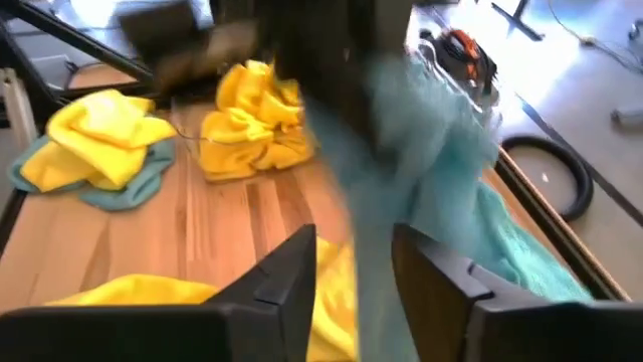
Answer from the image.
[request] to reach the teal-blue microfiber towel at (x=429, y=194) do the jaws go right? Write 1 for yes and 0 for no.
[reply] 1
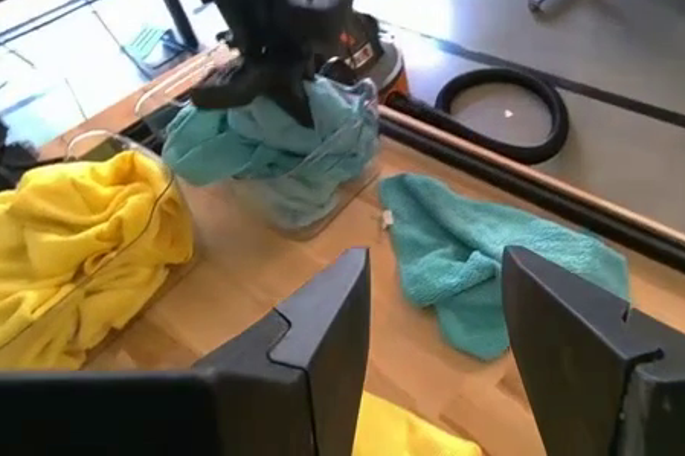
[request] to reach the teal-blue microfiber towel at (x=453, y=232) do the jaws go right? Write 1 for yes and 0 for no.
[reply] 1
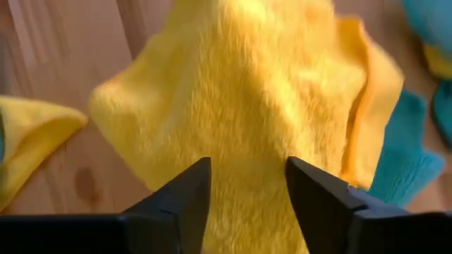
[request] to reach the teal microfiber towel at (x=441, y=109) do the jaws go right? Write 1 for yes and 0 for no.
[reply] 1
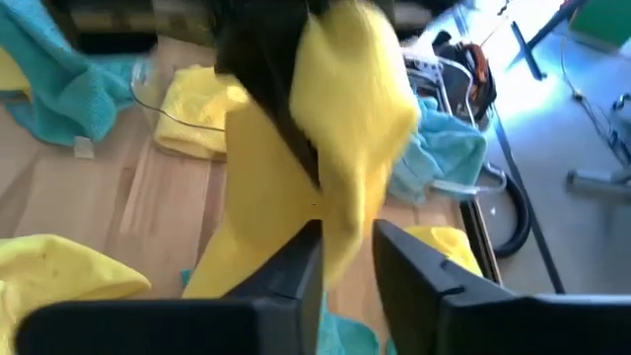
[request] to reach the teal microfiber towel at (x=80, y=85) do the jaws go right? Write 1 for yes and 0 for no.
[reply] 0
